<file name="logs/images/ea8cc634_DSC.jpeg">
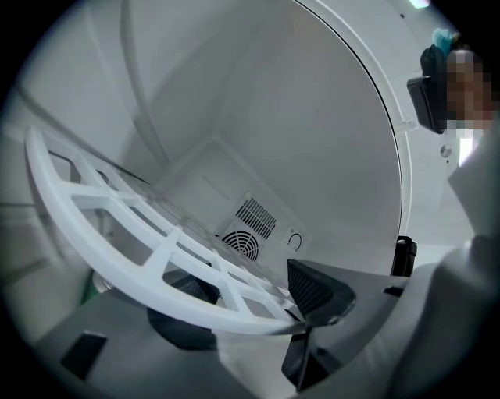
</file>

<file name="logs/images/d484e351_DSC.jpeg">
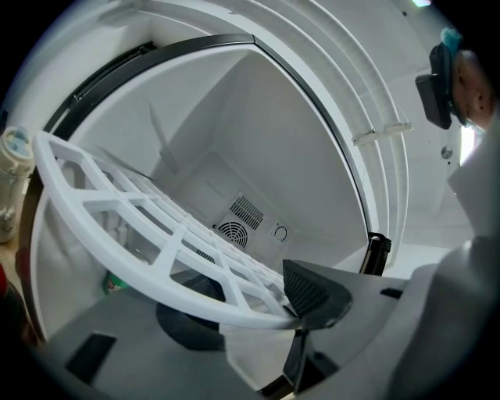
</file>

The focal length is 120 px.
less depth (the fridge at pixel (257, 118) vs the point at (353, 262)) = fridge at pixel (257, 118)
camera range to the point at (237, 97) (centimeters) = 11
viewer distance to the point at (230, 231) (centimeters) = 26
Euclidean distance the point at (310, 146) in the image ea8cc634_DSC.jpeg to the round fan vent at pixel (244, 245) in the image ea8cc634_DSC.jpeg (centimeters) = 18
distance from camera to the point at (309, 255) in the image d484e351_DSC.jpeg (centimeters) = 27
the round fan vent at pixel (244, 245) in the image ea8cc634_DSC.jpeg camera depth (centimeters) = 20
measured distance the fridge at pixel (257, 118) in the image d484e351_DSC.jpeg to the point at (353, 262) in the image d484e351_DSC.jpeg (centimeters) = 31
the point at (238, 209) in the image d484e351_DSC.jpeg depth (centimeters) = 27
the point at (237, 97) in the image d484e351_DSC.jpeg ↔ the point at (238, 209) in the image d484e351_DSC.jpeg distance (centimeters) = 22
